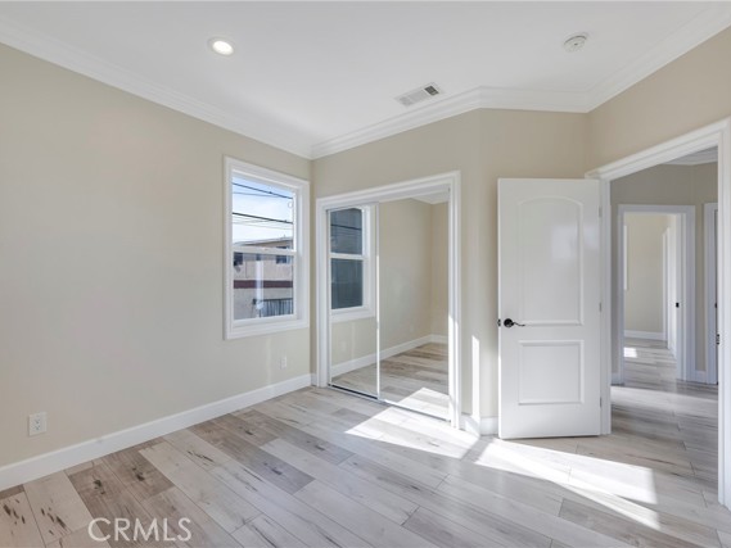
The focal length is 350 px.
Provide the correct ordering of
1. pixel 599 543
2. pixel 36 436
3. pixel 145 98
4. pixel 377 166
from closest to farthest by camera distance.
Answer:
pixel 599 543 → pixel 36 436 → pixel 145 98 → pixel 377 166

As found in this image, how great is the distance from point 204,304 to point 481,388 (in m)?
2.40

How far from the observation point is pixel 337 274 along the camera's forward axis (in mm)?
4171

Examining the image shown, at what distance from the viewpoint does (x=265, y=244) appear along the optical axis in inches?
139

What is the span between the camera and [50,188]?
2103mm

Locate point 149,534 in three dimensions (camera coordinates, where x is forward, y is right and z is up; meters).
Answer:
(1.67, -1.07, -1.29)

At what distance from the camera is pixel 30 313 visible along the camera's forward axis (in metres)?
2.02

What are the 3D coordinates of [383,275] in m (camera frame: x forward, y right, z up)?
(4.43, 0.21, -0.02)

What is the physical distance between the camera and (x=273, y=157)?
11.6ft

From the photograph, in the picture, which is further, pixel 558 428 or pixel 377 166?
pixel 377 166

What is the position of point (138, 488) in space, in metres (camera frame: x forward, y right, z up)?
(2.01, -1.36, -1.28)

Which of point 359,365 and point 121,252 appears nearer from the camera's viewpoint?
point 121,252

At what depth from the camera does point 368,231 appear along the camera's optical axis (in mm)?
4312

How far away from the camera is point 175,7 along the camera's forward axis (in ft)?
6.03

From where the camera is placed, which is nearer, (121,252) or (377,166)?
(121,252)

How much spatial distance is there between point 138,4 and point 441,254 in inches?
162

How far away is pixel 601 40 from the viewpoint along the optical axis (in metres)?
2.23

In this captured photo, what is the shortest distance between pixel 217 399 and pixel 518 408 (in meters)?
2.50

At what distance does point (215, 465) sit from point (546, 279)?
2.73 meters

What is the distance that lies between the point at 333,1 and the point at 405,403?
126 inches

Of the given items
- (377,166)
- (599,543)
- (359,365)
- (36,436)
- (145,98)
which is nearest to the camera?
(599,543)

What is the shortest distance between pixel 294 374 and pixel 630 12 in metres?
3.80

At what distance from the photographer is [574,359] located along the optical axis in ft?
9.13
